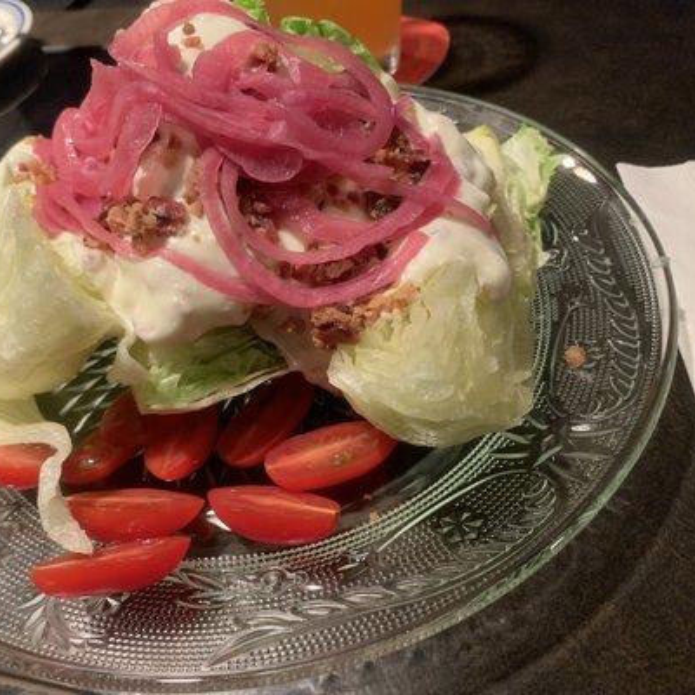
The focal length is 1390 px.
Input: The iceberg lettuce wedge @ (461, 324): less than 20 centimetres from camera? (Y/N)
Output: N
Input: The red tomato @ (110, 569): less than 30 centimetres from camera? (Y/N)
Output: N
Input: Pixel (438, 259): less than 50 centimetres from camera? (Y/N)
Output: Y
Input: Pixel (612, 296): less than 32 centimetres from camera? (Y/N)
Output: N
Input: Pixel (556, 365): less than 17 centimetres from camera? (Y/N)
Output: N
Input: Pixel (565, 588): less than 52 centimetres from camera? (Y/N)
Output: Y
